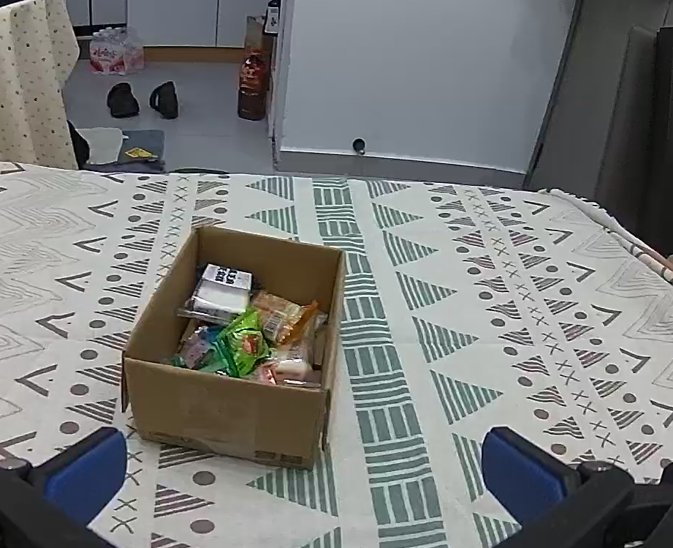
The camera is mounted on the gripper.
How far does the camera sit from the spot at [212, 74] (m)? Round it.
=> 2.52 meters.
What is the range offset of the spot at [88, 178] behind the spot at [660, 495] (m)? Round it.
=> 0.68 meters.
How far does the camera sit from the spot at [663, 19] (m)? Round it.
=> 1.15 meters.
Depth order question: does the spot at [232, 510] come after the spot at [228, 4] going away from the camera?
=> No.
